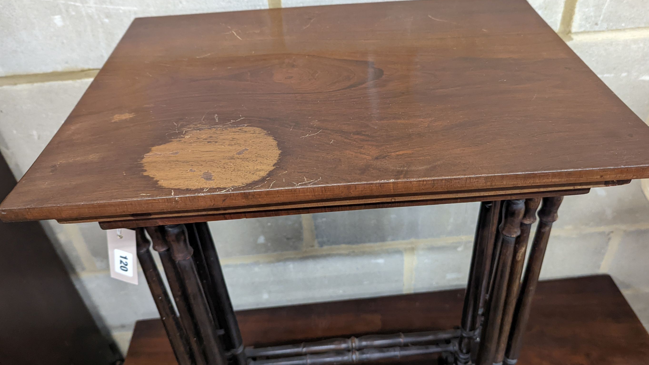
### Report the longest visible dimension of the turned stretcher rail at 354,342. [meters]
Roughly 0.318 meters.

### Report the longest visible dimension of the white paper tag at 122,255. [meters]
Roughly 0.059 meters.

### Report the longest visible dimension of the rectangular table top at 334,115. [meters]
Roughly 0.537 meters.

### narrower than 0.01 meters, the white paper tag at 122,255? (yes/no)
no

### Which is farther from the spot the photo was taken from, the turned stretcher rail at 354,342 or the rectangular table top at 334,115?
I'd go with the turned stretcher rail.

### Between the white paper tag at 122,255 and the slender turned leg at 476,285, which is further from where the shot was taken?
The slender turned leg is further away.

